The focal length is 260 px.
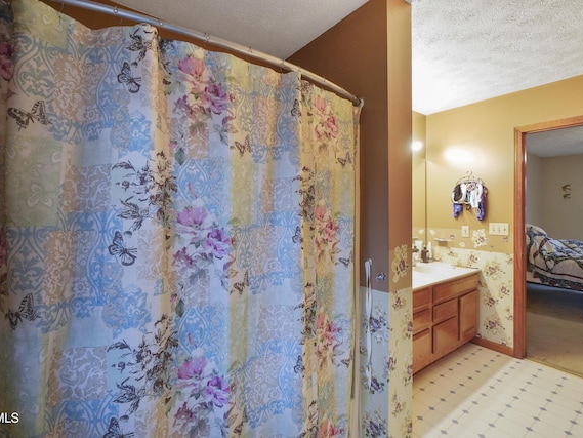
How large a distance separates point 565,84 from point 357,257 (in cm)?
247

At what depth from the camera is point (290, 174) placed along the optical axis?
1026 millimetres

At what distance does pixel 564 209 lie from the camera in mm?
5075

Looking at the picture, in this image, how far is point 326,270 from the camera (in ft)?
3.98

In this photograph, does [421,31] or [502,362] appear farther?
[502,362]

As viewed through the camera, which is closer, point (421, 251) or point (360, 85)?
point (360, 85)

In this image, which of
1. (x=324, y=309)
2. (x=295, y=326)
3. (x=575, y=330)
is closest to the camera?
(x=295, y=326)

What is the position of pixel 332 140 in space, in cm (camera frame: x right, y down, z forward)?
(19, -37, 120)

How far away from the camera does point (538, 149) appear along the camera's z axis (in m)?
4.52

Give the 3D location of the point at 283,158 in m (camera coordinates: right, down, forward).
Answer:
(-0.03, -0.24, 1.04)

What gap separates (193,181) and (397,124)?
98 centimetres

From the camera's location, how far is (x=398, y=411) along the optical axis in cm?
127

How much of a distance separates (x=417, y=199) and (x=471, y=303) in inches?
45.4

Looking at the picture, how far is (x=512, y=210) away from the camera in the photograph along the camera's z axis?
237cm

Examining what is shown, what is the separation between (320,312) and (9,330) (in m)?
0.99

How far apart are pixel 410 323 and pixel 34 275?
1.47 m

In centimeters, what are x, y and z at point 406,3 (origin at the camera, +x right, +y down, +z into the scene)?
(58, -108, 131)

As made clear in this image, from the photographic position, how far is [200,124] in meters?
0.87

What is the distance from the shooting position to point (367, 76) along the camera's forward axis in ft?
4.24

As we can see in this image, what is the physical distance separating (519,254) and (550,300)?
255 cm

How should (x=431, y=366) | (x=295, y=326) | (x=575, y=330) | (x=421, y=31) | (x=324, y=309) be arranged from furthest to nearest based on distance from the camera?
(x=575, y=330) > (x=431, y=366) > (x=421, y=31) > (x=324, y=309) > (x=295, y=326)

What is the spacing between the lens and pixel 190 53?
0.83 metres

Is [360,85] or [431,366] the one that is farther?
[431,366]
